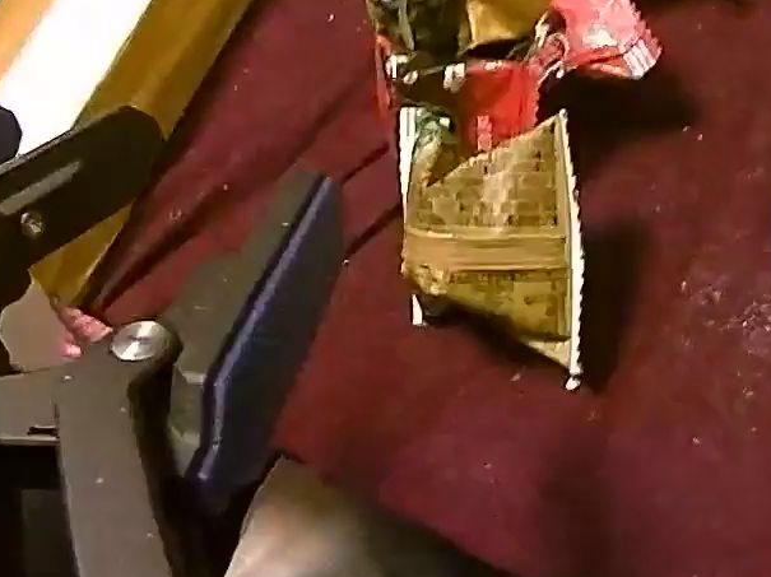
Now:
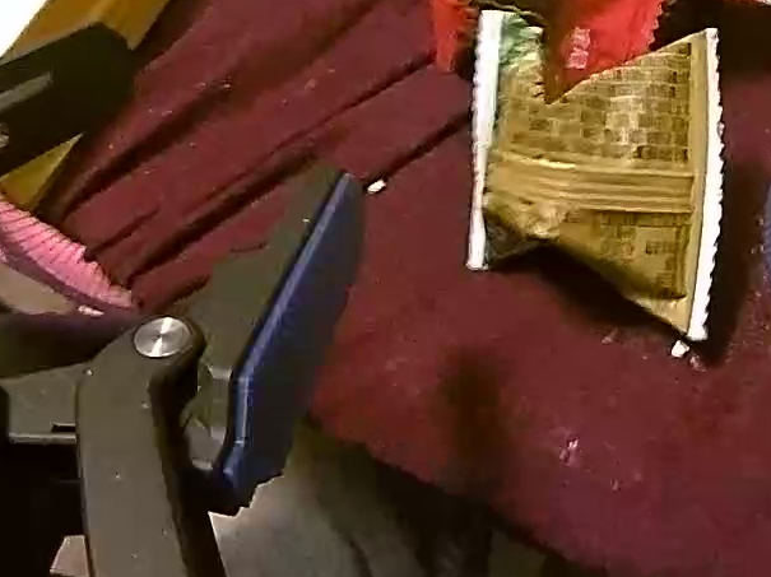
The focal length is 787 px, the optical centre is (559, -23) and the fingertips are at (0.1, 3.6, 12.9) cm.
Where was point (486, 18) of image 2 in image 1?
[403, 115]
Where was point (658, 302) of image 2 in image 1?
[546, 344]
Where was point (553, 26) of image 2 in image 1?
[459, 116]
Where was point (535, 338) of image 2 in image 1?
[461, 379]
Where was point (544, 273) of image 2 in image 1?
[467, 325]
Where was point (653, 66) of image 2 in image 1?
[521, 147]
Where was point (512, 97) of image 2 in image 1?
[412, 182]
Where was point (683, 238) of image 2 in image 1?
[560, 289]
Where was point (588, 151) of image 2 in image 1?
[464, 222]
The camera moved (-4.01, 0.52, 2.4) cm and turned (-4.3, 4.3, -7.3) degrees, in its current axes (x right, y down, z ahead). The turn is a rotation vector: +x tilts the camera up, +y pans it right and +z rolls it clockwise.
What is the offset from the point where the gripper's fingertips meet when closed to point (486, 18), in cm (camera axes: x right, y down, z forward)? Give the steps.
Same point in image 1: (403, 115)
Lens distortion: small
With the camera's turn undone = (403, 115) rotated by (4.3, -4.3, 7.3) degrees = (330, 32)
Parallax in x = 330 − 486 = -156 px
Pixels from centre = 330 − 559 = -229 px
Depth = (focal length × move right − pixels from centre × move ahead) ÷ parallax = (787 × (-4.01) − (-229) × 2.4) ÷ (-156) = (-3155.87 − (-549.6)) ÷ (-156) = -2606.27 ÷ (-156) = 16.7 cm
Right of the camera = (x − centre x) × depth ÷ focal length = (486 − 559) × 16.7 ÷ 787 = -1.5 cm
Down from the camera = (y − centre y) × depth ÷ focal length = (18 − (-23)) × 16.7 ÷ 787 = 0.9 cm
Offset = (right, down, depth) − fingertips = (-1.5, 0.9, 16.7) − (0.1, 3.6, 12.9) = (-1.6, -2.7, 3.8) cm
Between the fingers? no
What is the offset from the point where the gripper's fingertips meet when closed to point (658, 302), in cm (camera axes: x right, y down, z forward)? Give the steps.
Same point in image 1: (546, 344)
Lens distortion: large, but it has little effect on this depth
With the camera's turn undone = (546, 344) rotated by (4.3, -4.3, 7.3) degrees = (446, 268)
Parallax in x = 446 − 658 = -212 px
Pixels from centre = 446 − 559 = -113 px
Depth = (focal length × move right − pixels from centre × move ahead) ÷ parallax = (787 × (-4.01) − (-113) × 2.4) ÷ (-212) = (-3155.87 − (-271.2)) ÷ (-212) = -2884.67 ÷ (-212) = 13.6 cm
Right of the camera ≈ 1.8 cm
Down from the camera ≈ 6.0 cm
Offset = (right, down, depth) − fingertips = (1.8, 6.0, 13.6) − (0.1, 3.6, 12.9) = (1.7, 2.4, 0.7) cm
Between the fingers? no
